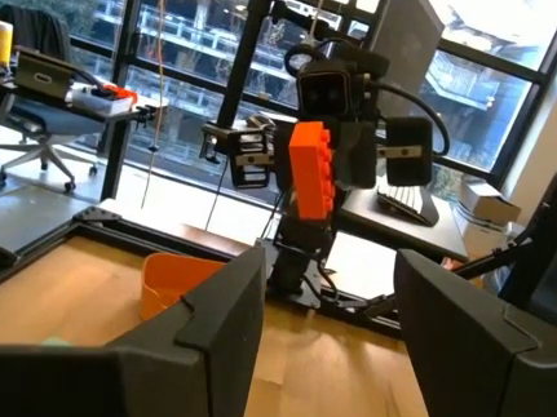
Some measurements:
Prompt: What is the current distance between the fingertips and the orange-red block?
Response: About 0.186 m.

